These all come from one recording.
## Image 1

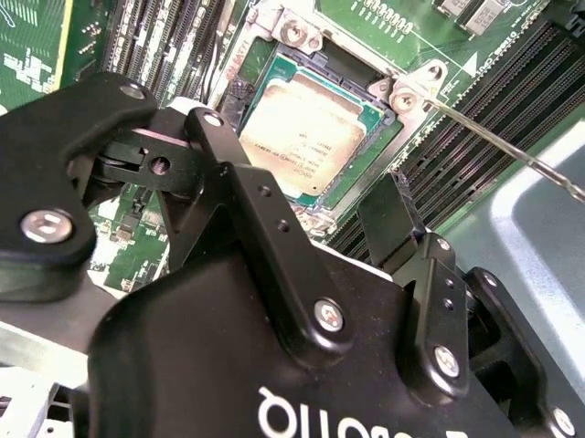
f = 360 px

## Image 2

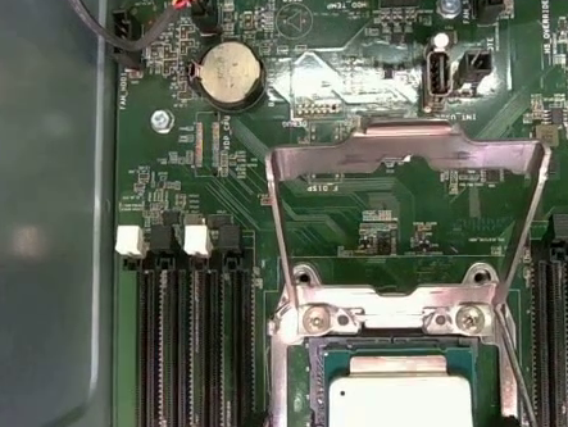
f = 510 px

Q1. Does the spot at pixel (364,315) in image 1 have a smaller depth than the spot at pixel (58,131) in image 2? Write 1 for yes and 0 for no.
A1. 1

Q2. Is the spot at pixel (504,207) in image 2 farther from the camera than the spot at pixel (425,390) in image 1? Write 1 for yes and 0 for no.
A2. 1

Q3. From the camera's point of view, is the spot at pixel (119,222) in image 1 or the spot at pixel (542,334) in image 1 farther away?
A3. spot at pixel (119,222) in image 1

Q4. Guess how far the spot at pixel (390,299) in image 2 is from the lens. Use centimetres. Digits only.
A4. 14.8

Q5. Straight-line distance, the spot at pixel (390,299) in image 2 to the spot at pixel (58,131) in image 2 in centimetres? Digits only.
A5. 10.6

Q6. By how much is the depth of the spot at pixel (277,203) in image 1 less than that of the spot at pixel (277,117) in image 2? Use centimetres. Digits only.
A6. 7.9

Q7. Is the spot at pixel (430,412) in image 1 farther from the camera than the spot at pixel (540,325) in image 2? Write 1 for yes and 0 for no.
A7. 0

